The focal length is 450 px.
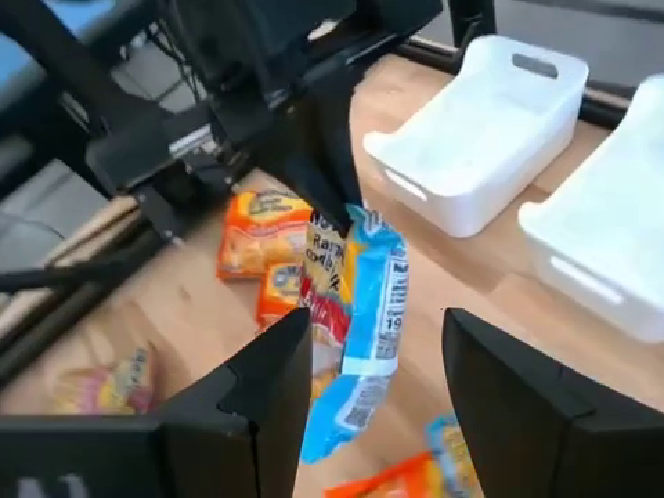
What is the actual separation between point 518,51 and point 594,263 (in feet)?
0.896

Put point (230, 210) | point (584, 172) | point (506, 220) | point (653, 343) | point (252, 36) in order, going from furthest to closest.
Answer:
point (230, 210), point (506, 220), point (584, 172), point (653, 343), point (252, 36)

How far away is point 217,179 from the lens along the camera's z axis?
0.627 meters

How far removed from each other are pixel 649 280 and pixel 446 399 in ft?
0.632

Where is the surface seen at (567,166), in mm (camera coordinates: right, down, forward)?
(243, -85, 458)

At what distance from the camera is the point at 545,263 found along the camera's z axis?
36.4cm

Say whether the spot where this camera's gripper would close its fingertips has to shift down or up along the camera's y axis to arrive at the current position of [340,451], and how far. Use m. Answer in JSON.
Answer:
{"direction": "down", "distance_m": 0.157}

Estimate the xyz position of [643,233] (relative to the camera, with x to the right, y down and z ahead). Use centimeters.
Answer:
(27.2, -1.4, 38.4)

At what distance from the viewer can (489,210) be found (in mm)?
443

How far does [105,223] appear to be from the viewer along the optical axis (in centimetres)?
68.4

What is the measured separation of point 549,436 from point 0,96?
991 mm

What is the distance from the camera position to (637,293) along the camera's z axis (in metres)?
0.292

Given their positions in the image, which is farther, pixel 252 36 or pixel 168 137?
pixel 168 137

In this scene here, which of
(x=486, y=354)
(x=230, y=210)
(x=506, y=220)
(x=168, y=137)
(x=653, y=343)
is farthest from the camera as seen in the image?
(x=230, y=210)

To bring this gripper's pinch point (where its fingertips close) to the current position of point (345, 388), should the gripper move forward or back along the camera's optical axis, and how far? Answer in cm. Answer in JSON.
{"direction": "forward", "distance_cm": 9.9}

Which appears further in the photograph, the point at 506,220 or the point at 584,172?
the point at 506,220

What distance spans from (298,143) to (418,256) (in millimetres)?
261

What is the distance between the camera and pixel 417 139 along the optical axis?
51.7cm

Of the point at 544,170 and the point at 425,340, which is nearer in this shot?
the point at 425,340

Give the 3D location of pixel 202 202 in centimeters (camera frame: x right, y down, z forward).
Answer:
(-17.8, -6.4, 61.9)

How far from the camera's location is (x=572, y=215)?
0.408 m

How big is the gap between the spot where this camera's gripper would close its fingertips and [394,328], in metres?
0.094

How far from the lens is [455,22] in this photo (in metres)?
1.484

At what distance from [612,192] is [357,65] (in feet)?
0.997

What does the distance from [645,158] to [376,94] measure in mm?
351

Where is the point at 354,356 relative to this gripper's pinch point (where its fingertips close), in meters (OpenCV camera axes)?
(-0.001, 0.030, 0.097)

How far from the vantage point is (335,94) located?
8.82 inches
